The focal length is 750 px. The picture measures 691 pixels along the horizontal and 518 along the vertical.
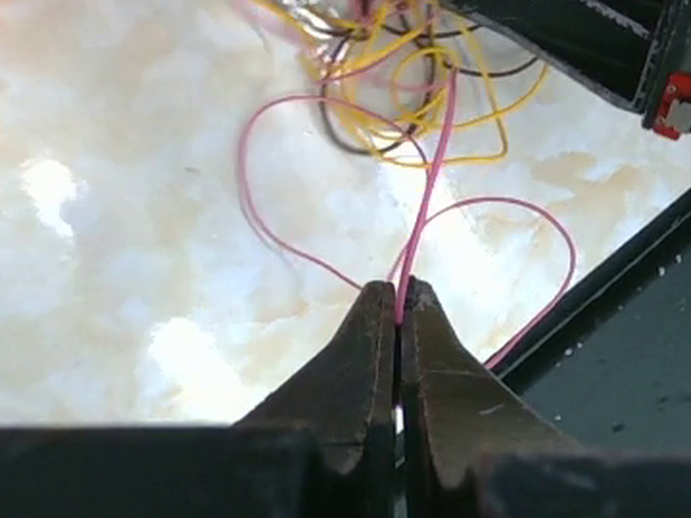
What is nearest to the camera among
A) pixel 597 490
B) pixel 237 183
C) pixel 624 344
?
pixel 597 490

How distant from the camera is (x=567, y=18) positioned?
216 millimetres

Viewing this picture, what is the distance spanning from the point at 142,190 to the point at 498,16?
5.08 inches

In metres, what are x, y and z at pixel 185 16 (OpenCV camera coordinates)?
(-0.053, -0.080, 0.246)

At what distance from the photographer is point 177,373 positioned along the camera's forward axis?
0.26 metres

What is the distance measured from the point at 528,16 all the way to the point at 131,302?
15.9 centimetres

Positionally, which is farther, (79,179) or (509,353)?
(509,353)

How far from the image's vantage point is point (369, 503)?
48 millimetres

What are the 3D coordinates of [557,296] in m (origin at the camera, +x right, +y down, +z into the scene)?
(0.087, 0.015, 0.302)

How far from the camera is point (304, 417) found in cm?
8.3

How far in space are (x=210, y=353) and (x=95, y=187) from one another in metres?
0.07

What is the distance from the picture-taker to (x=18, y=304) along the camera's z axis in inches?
9.68

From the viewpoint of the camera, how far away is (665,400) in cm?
32.0

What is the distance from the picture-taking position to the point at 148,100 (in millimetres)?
247

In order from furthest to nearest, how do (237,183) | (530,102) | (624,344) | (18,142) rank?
(624,344), (530,102), (237,183), (18,142)

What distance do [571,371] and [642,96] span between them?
0.14 metres

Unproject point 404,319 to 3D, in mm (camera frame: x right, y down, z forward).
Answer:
(10, 10, 121)

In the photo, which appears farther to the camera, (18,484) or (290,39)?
(290,39)

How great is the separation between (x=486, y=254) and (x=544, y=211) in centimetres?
3.0

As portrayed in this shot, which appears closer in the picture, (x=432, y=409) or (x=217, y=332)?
(x=432, y=409)

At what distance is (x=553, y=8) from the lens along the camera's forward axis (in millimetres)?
217

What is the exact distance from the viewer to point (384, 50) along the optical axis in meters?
0.27

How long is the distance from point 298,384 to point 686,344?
27.4 cm
